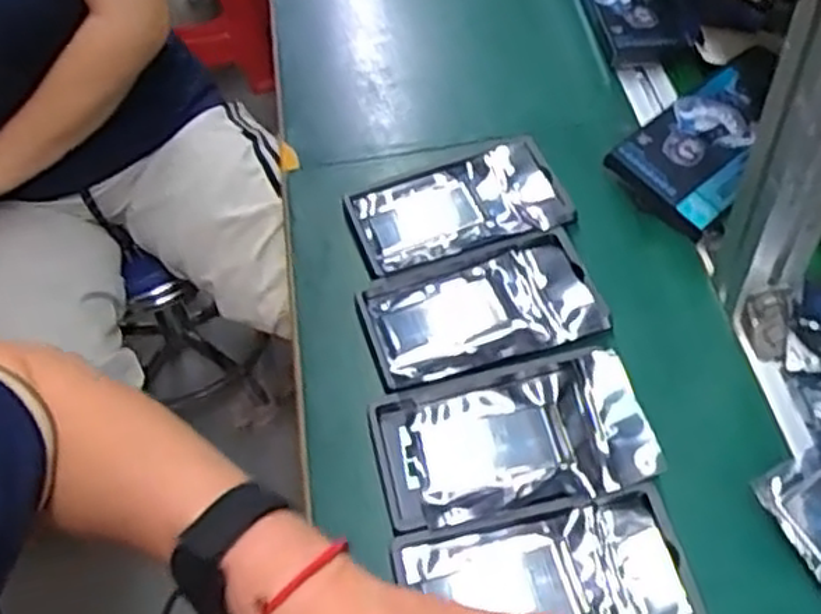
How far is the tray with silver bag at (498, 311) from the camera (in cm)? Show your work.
Edges: (369, 345), (585, 277)
Real size ≈ 15.8 cm
Size in pixels = √((585 − 369)² + (345 − 277)²) = 226 px
Focal length ≈ 860 px
Distance = focal length × real size / size in pixels = 860 × 15.8 / 226 = 60.1 cm
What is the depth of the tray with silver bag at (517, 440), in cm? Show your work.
Edges: (379, 470), (643, 409)
Real size ≈ 16.8 cm
Size in pixels = √((643 − 379)² + (470 − 409)²) = 271 px
Distance = focal length × real size / size in pixels = 860 × 16.8 / 271 = 53.3 cm
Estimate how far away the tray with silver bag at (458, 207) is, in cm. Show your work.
Edges: (351, 229), (552, 173)
Real size ≈ 15.9 cm
Size in pixels = √((552 − 351)² + (229 − 173)²) = 209 px
Distance = focal length × real size / size in pixels = 860 × 15.9 / 209 = 65.4 cm
